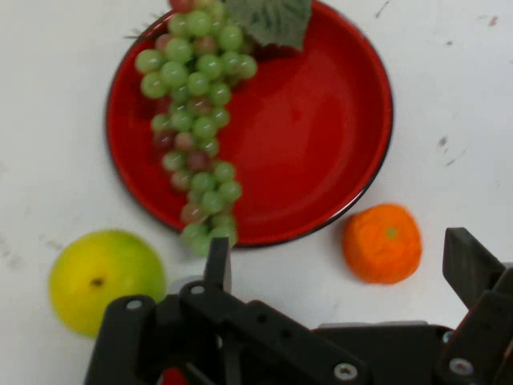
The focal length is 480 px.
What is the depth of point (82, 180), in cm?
42.9
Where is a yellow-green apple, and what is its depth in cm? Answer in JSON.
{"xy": [105, 277], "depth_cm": 34.0}
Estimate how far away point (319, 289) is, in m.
0.384
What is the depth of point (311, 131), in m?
0.420
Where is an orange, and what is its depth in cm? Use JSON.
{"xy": [382, 243], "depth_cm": 34.4}
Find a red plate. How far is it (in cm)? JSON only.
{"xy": [321, 136], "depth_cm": 41.8}
